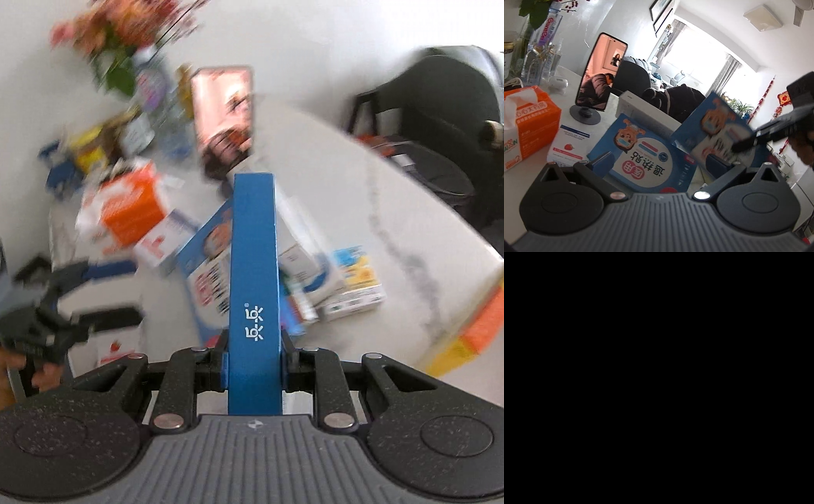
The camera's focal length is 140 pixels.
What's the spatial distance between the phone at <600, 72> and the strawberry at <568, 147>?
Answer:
171 mm
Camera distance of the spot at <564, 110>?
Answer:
294 mm
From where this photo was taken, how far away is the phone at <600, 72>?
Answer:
277 mm
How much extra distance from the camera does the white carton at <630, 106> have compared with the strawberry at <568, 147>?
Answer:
97 mm
